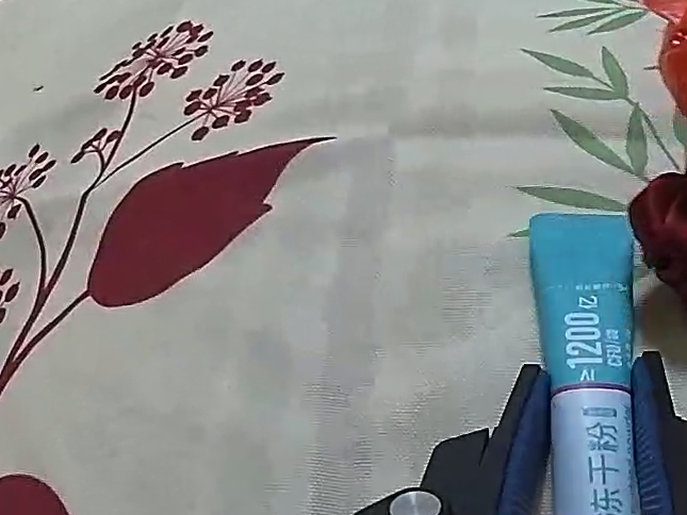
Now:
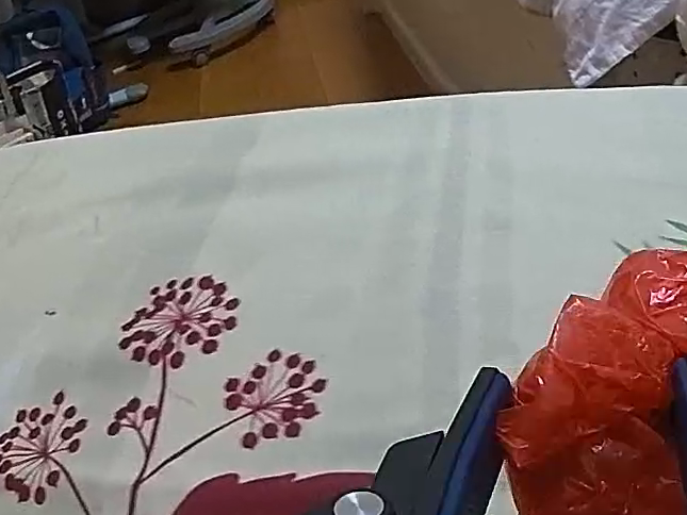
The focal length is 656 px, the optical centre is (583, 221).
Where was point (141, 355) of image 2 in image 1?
[113, 93]
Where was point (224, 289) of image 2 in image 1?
[200, 28]
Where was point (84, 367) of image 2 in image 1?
[60, 119]
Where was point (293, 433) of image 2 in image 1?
[243, 119]
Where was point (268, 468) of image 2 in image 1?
[212, 151]
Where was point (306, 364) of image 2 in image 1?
[266, 65]
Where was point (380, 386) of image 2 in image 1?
[335, 69]
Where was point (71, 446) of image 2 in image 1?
[37, 183]
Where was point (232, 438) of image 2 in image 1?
[184, 136]
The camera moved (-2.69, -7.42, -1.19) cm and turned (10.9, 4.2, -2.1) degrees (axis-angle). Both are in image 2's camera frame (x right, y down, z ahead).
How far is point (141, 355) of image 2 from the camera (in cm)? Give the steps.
Same point in image 1: (113, 93)
Lens distortion: too large to triangulate
Depth by eye ≈ 21.9 cm
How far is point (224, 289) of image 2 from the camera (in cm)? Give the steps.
Same point in image 1: (200, 28)
Lens distortion: too large to triangulate
Depth by eye ≈ 25.2 cm
